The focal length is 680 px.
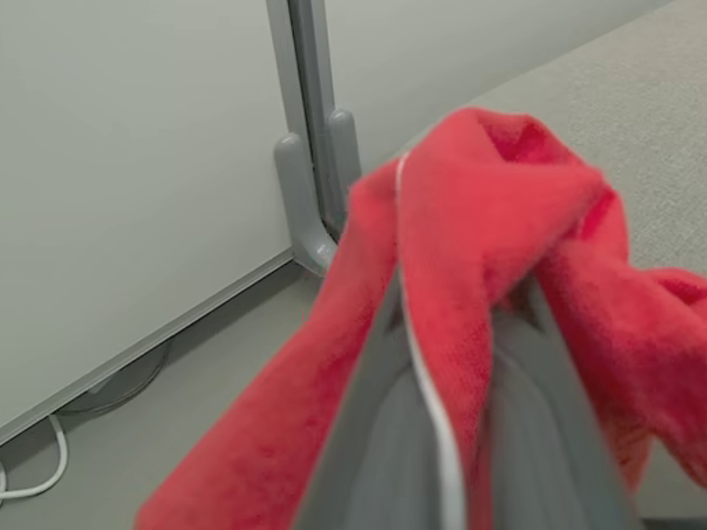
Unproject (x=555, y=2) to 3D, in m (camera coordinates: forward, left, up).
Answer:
(1.011, -0.323, 0.427)

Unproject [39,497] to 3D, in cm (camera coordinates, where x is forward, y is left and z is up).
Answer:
(77.3, 31.4, -23.3)

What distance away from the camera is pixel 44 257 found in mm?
685

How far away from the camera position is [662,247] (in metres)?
0.417

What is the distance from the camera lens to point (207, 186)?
2.515 ft

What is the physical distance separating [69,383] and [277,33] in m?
0.428

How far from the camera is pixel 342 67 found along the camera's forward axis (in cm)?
80.8

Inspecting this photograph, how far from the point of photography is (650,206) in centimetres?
44.3

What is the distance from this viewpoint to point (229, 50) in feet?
2.301

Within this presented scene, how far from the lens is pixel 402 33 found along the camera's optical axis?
840mm

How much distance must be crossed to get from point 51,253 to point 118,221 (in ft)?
0.214

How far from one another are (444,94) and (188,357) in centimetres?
48.7

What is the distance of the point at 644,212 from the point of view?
441mm

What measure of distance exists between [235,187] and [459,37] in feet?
1.254

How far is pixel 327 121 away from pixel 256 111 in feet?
0.337

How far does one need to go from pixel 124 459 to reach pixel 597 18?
39.03 inches

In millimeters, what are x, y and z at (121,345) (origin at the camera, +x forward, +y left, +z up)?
(795, 245, -83)

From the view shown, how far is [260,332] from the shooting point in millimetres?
904
